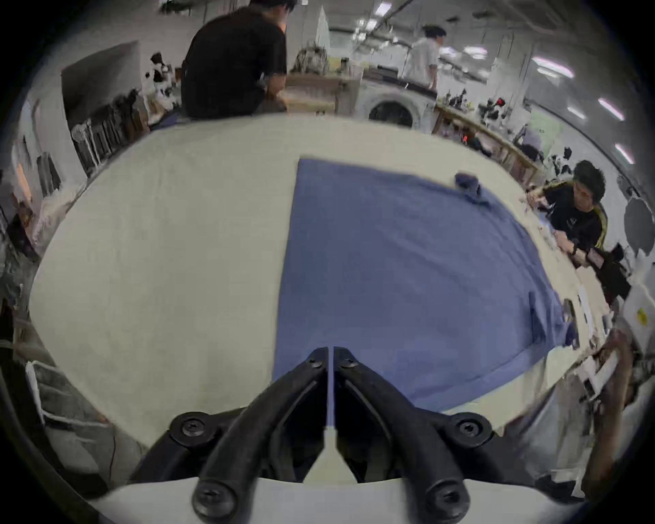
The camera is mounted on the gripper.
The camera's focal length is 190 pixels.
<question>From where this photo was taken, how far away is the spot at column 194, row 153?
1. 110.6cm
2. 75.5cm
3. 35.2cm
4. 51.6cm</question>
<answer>3</answer>
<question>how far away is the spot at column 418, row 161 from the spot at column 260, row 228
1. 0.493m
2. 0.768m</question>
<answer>1</answer>
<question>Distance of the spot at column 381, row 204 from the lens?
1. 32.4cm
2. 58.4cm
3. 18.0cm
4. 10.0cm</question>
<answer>1</answer>
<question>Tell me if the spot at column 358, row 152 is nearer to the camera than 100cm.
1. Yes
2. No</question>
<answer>1</answer>
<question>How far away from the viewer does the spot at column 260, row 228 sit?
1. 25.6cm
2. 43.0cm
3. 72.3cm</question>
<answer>1</answer>
